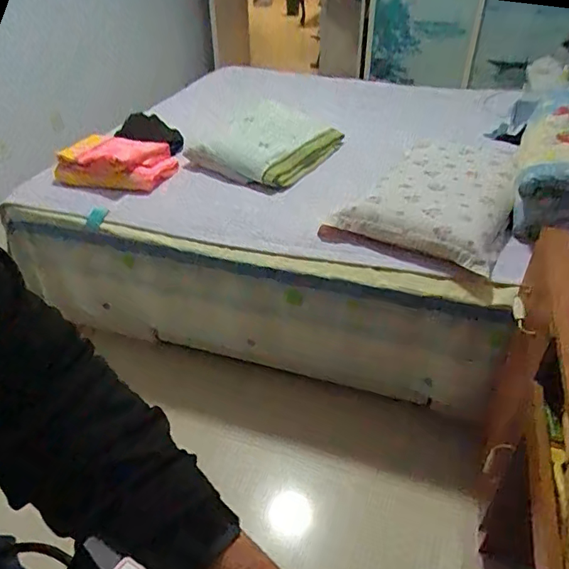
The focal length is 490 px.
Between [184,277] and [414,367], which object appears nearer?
[414,367]

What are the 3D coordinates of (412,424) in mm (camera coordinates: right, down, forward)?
(354, 387, 1350)

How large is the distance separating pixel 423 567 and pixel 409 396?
16.60 inches

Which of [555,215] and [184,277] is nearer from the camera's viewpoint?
[555,215]

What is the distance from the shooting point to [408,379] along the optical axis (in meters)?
1.30

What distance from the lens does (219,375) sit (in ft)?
5.19

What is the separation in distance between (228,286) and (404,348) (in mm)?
504

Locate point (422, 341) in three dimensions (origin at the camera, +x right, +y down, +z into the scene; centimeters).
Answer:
(34.7, 14.3, 123.4)

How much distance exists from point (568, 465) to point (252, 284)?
0.85 metres

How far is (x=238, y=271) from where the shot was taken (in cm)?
134.2

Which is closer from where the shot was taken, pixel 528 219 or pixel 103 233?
pixel 528 219

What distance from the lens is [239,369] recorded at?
5.157 feet

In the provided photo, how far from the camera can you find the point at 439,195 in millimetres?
1270

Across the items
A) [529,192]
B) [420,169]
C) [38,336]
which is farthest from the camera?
[420,169]

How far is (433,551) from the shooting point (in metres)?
1.23

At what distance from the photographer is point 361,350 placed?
4.296 feet

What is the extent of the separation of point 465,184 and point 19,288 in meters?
1.34

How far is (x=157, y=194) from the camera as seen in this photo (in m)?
1.51

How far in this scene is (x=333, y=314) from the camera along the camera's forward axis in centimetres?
128.7

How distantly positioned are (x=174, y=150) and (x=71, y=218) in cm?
43.2

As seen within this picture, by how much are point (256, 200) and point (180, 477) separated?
1204mm

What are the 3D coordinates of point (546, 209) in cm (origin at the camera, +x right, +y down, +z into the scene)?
(64.4, -18.4, 120.5)

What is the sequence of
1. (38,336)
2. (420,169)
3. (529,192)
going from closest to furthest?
(38,336) < (529,192) < (420,169)
